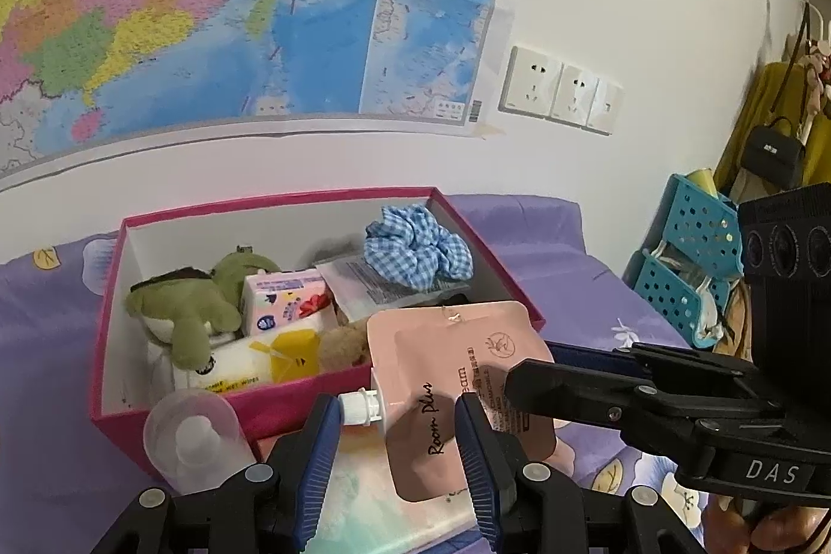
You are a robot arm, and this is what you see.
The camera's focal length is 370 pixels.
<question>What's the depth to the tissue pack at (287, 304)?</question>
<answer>242 mm.</answer>
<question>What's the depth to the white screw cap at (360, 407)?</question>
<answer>125 mm.</answer>
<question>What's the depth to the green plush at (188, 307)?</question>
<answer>217 mm.</answer>
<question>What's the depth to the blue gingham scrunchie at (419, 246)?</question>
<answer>246 mm.</answer>
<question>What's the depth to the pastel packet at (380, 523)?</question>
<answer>156 mm.</answer>
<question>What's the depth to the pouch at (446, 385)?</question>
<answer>132 mm.</answer>
